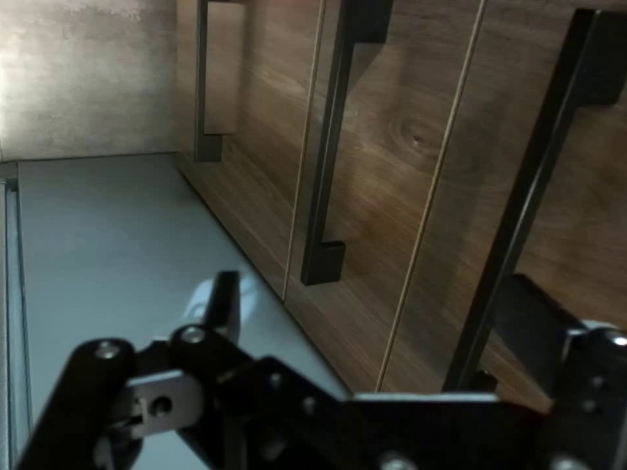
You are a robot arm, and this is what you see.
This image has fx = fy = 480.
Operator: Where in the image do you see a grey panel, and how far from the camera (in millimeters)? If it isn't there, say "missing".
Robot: (117,247), 568 millimeters
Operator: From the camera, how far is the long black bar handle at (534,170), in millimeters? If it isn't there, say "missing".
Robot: 201
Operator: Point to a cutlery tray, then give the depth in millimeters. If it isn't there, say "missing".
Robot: missing
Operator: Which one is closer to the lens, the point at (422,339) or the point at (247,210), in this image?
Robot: point at (422,339)
